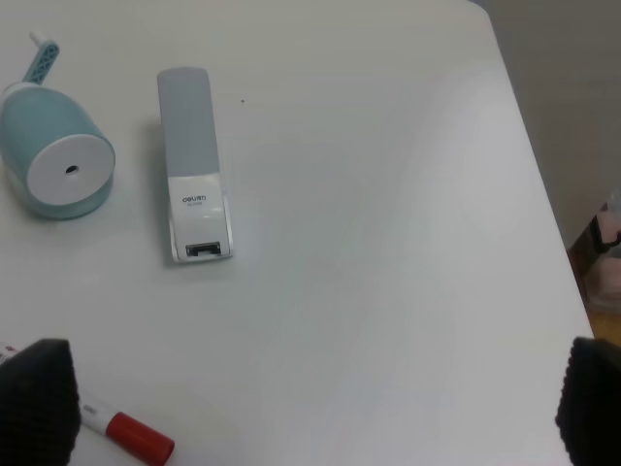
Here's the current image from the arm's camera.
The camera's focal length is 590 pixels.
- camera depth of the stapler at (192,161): 40 centimeters.
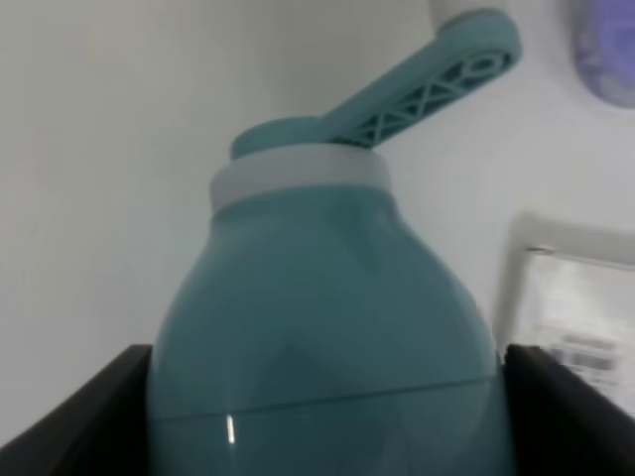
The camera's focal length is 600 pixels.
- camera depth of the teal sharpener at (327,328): 9 centimeters.
